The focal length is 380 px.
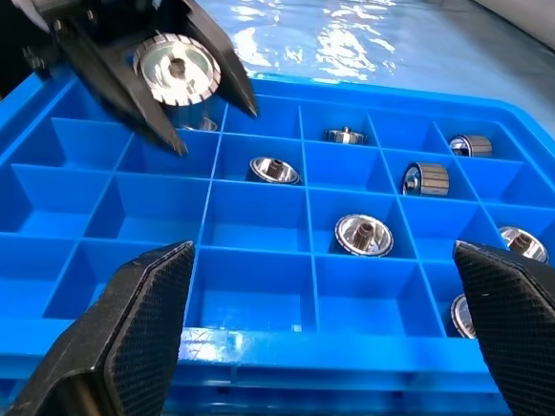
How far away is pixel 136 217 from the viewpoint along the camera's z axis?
220 mm

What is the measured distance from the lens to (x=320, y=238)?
22.9cm

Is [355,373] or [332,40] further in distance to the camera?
[332,40]

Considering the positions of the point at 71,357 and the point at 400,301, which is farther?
the point at 400,301

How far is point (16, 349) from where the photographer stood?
11.5 cm

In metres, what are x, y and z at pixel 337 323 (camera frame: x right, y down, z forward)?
(0.030, 0.058, 0.188)

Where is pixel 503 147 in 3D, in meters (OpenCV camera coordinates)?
(0.172, -0.046, 0.283)

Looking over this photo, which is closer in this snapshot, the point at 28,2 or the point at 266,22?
the point at 28,2

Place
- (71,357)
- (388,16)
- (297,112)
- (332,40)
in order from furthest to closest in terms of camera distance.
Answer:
(388,16)
(332,40)
(297,112)
(71,357)

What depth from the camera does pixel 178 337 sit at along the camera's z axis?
87 millimetres

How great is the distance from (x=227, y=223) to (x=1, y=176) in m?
0.121

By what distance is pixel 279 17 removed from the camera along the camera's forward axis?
574 millimetres

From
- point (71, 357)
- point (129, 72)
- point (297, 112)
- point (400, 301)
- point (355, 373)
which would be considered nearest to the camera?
point (71, 357)

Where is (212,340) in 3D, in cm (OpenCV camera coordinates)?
(-2.1, 4.4, 12.4)

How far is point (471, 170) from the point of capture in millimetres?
263

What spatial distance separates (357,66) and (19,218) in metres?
0.401

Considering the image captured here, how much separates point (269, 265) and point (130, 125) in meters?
0.089

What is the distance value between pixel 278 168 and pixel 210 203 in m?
0.055

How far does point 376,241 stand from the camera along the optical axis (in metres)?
0.204

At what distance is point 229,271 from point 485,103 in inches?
9.52

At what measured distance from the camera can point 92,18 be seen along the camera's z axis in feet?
0.550

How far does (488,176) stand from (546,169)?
0.035m

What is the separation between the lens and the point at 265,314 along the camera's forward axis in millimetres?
188
